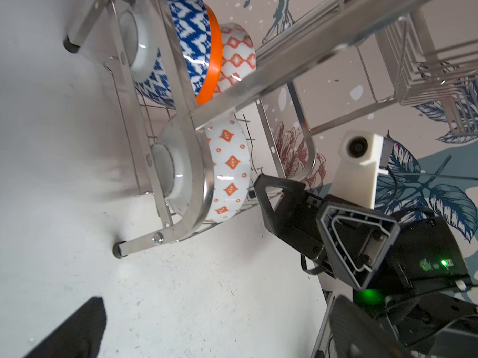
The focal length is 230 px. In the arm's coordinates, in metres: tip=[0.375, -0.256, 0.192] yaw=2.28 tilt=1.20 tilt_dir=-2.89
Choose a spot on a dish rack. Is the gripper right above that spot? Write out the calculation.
Dish rack: at (375, 5)
Where the gripper would land: (54, 314)
Gap right in the image ≈ 0.002 m
Gap up in the image ≈ 0.102 m
Image right, in the arm's axes = (cos(yaw), sin(yaw)) = (cos(2.28), sin(2.28)) = (-0.651, 0.759)
Image up, in the arm's axes = (-sin(yaw), cos(yaw)) = (-0.759, -0.651)
Move = gap right × image right + gap up × image up = 0.002 × (-0.651, 0.759) + 0.102 × (-0.759, -0.651) = (-0.079, -0.065) m
Goal = tip + move = (0.375, -0.256) + (-0.079, -0.065) = (0.296, -0.321) m
Length of the move = √((-0.079)² + (-0.065)²) = 0.102 m
Lined up (within 0.02 m)? 0.102 ≥ 0.02, so no
